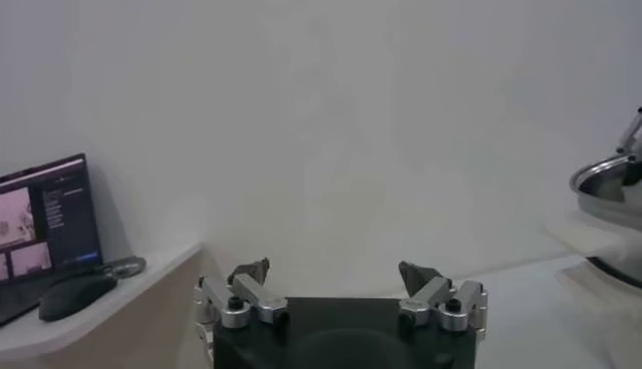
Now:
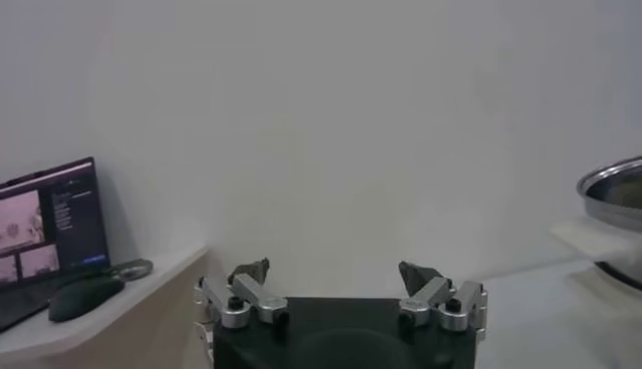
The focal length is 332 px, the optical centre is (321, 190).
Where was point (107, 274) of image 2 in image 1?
[100, 271]
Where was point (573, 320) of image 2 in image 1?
[565, 314]
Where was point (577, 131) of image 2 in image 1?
[570, 127]
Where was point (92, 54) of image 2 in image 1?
[82, 49]
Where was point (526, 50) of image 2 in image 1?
[520, 45]
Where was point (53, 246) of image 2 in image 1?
[44, 244]
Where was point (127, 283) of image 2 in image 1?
[120, 280]
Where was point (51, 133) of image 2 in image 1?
[41, 130]
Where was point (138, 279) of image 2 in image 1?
[131, 276]
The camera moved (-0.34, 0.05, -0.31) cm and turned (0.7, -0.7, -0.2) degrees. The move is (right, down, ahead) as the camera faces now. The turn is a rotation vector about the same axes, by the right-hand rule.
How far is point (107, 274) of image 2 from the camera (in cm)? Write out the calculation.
Match in image 1: (100, 271)
Lens distortion: small
With the camera's turn undone = (100, 271) rotated by (-0.7, 0.7, 0.2) degrees = (105, 274)
Parallax in x = 105 - 107 = -2 px, too small to triangulate
Depth ~ 56.9 cm
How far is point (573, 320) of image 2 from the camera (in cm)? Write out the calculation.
Match in image 1: (565, 314)
Lens distortion: small
With the camera's turn undone = (565, 314) rotated by (-0.7, 0.7, 0.2) degrees = (572, 321)
Parallax in x = 572 - 573 = -1 px, too small to triangulate
Depth ~ 46.3 cm
